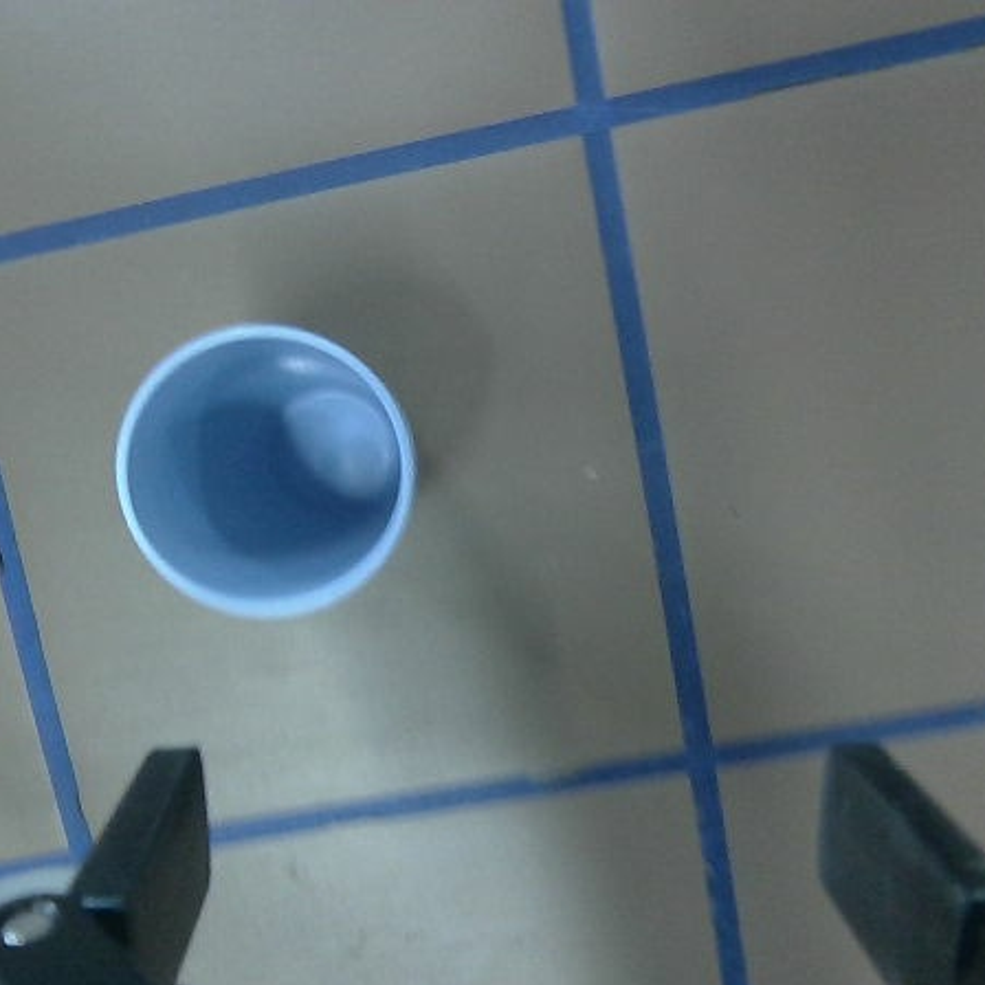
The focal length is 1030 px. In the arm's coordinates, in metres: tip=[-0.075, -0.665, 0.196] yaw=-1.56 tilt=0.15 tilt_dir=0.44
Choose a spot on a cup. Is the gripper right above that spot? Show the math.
Cup: pixel (267, 449)
Spot straight below the gripper: (520, 587)
Offset right in the image ≈ -0.091 m
Offset up in the image ≈ 0.052 m
Image right, in the arm's axes = (cos(yaw), sin(yaw)) = (cos(-1.56), sin(-1.56)) = (0.011, -1.000)
Image up, in the arm's axes = (-sin(yaw), cos(yaw)) = (1.000, 0.011)
Move = offset right · image right + offset up · image up = -0.091 · (0.011, -1.000) + 0.052 · (1.000, 0.011) = (0.051, 0.092) m
New position = tip + move = (-0.075, -0.665) + (0.051, 0.092) = (-0.024, -0.573) m
Distance to move = √(0.051² + 0.092²) = 0.105 m
Lined up (within 0.02 m)? 0.105 ≥ 0.02, so no
